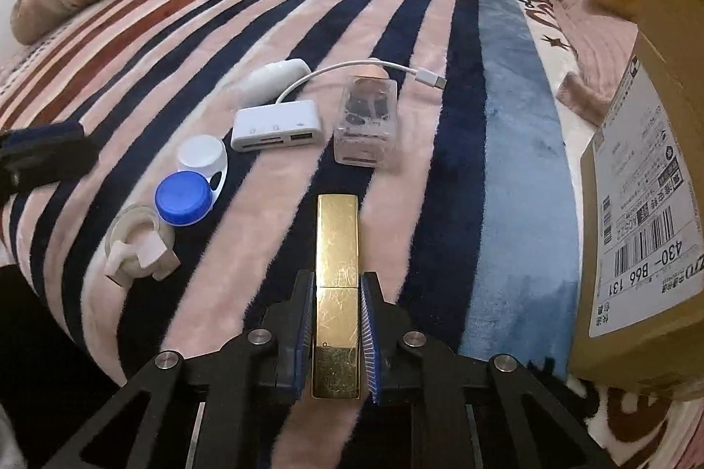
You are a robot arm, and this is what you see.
**Which side of centre, right or left, is the only one the blue cap located at (185,197) is present in?**
Left

**In OpenGL-style texture coordinates with v = 0 at the bottom of the image, which has the greater v, the blue cap located at (185,197) or the white card-reader hub?**
The white card-reader hub

**For a person standing where the camera is and facing the same way, which hand, left or right, is farther from the white cap located at (201,154)?**
Right

